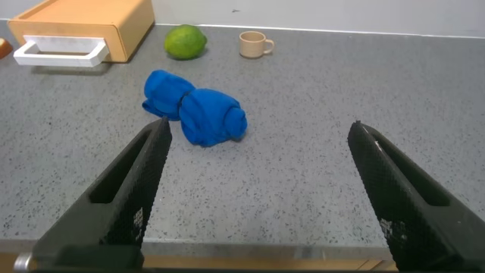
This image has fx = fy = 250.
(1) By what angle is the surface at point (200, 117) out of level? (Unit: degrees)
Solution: 53°
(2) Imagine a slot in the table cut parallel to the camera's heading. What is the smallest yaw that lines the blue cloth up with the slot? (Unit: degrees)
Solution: 59°
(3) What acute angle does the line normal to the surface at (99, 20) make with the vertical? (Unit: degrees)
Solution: 2°
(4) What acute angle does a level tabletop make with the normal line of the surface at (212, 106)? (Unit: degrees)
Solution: 68°
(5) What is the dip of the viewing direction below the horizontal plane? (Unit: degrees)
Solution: 45°
